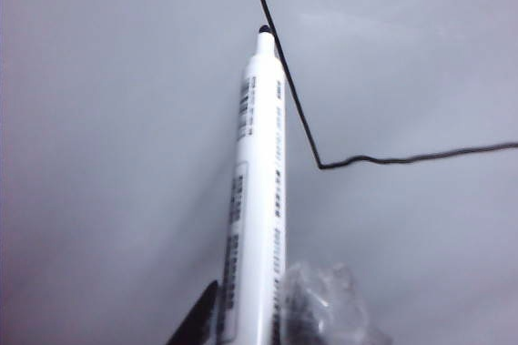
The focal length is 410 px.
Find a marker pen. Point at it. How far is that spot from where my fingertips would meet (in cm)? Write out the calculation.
Where the fingertips would meet: at (256, 290), depth: about 9.6 cm
Marker pen: at (258, 202), depth: about 10.2 cm
Forward = object depth - fingertip depth = 10.2 - 9.6 = 0.6 cm
Right of the fingertips: about 0.0 cm
Down from the fingertips: about -1.9 cm
Straight-line distance = sqrt(forward^2 + right^2 + down^2) = sqrt(0.6^2 + 0.0^2 + (-1.9)^2) = 2.0 cm
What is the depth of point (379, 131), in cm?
17.1
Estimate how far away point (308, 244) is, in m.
0.22
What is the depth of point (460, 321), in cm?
20.5
